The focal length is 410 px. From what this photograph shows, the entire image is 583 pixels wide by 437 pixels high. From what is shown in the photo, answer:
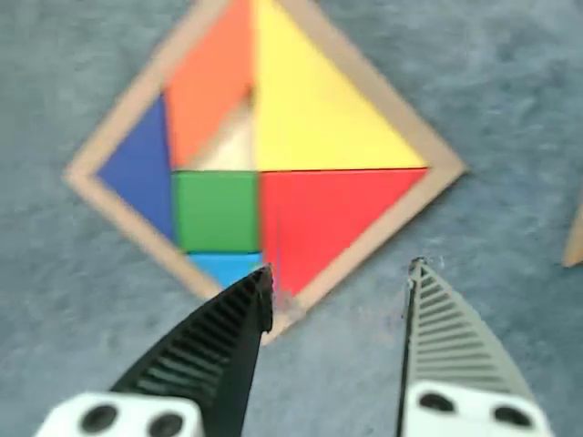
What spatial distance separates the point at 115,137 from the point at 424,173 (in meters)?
0.130

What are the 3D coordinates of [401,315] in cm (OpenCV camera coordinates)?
(5.2, 4.5, 19.5)

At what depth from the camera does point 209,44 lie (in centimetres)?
16.0

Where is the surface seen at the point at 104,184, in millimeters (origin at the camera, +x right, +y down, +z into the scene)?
(-83, -16, 183)

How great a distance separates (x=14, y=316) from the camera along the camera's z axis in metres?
0.213

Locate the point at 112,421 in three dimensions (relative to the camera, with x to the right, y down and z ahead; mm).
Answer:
(-31, 35, 72)

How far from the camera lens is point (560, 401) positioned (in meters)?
0.202

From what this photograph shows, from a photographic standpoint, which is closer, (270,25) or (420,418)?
(420,418)

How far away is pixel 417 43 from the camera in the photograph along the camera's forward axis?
16.1 centimetres

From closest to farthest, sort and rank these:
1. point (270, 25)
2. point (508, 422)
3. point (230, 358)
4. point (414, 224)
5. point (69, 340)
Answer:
point (508, 422)
point (230, 358)
point (270, 25)
point (414, 224)
point (69, 340)

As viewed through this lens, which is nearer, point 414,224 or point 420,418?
point 420,418

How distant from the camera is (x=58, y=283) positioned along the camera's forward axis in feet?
0.673

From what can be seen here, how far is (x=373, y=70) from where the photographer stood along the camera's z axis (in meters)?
0.161

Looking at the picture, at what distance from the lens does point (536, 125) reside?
16.6 centimetres

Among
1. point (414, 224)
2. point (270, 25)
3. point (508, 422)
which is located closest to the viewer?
point (508, 422)

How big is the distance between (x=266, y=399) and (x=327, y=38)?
0.573 feet

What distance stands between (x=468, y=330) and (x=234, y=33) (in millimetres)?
131

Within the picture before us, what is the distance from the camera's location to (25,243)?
20.0cm

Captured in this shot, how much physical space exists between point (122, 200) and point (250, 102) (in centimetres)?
7.3

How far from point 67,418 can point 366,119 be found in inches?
5.37

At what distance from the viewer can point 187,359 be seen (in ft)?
0.296

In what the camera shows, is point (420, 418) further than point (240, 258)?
No

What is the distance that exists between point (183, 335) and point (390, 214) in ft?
0.350
